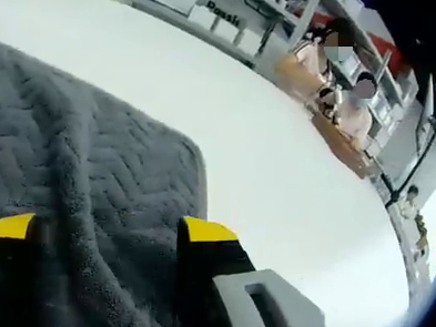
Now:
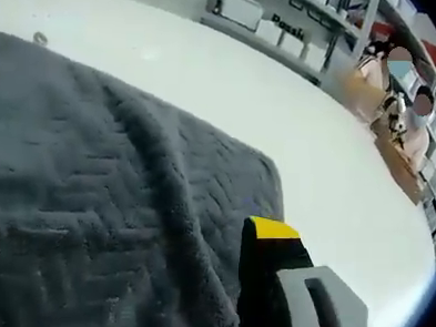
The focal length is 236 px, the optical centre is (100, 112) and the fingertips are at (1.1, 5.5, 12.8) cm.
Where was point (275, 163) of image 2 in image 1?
[199, 147]
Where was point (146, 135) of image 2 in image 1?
[49, 112]
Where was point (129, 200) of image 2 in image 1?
[19, 177]
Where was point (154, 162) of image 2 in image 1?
[52, 139]
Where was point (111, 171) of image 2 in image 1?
[4, 148]
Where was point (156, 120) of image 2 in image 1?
[64, 98]
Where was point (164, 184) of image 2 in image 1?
[58, 161]
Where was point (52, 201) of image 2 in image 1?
out of view
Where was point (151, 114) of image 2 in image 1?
[60, 92]
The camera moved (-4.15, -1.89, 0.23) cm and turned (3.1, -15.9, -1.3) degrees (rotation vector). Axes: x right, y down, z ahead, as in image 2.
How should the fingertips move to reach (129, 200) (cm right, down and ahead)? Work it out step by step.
Same point in image 1: (19, 177)
Lens distortion: too large to triangulate
Depth by eye: about 15.2 cm
Right of the camera: about 2.0 cm
Down from the camera: about 6.0 cm
From the fingertips = (right, down, depth) - fingertips = (2.0, 6.0, 15.2) - (1.1, 5.5, 12.8) = (0.9, 0.5, 2.4) cm
Between the fingers? no
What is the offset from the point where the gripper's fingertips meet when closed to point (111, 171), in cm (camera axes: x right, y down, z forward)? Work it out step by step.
Same point in image 1: (4, 148)
Lens distortion: too large to triangulate
Depth by eye: about 17.2 cm
Right of the camera = (x - centre x) * depth / focal length = (111 - 100) * 17.2 / 236 = 0.8 cm
Down from the camera = (y - centre y) * depth / focal length = (171 - 112) * 17.2 / 236 = 4.3 cm
From the fingertips = (right, down, depth) - fingertips = (0.8, 4.3, 17.2) - (1.1, 5.5, 12.8) = (-0.3, -1.2, 4.4) cm
Between the fingers? no
